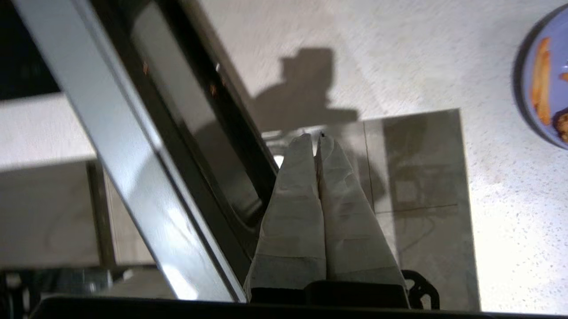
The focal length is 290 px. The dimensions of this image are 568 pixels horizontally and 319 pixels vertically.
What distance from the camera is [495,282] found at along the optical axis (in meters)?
0.393

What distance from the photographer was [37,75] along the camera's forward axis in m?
0.427

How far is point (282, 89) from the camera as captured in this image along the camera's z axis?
387 millimetres

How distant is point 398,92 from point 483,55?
109 mm

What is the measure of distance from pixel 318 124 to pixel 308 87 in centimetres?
5.1

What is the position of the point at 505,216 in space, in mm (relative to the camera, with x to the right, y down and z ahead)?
(293, 75, 378)

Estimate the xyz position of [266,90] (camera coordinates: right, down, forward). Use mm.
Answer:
(-26, -95, 389)

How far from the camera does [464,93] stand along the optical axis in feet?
1.174

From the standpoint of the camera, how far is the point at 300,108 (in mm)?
387

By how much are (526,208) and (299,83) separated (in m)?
0.343

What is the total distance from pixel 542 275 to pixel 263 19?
1.665 ft

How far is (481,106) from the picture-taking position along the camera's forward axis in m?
0.357

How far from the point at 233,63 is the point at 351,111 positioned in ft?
0.565

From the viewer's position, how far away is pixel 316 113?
1.263 ft

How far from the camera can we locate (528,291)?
385 millimetres

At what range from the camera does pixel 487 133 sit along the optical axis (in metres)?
0.362

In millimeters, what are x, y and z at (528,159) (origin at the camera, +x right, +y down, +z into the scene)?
(312, -1, 364)

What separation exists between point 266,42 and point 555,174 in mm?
413
